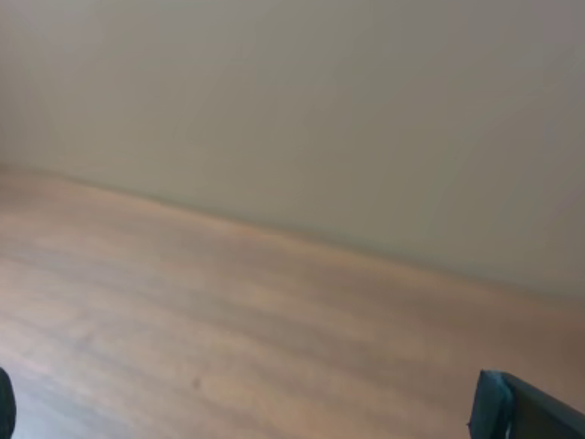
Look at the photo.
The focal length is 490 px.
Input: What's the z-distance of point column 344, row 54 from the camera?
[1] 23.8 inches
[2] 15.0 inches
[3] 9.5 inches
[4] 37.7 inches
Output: 1
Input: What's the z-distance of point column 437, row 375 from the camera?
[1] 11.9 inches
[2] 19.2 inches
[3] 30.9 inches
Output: 2
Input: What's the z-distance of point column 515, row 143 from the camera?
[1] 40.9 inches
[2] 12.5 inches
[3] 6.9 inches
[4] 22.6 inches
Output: 4
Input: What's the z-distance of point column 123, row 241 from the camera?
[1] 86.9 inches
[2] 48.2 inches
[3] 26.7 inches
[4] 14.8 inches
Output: 3
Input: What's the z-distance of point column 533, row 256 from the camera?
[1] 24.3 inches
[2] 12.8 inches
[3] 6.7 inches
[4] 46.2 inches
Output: 1
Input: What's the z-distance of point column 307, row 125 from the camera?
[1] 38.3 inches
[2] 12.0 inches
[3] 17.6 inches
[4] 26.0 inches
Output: 4
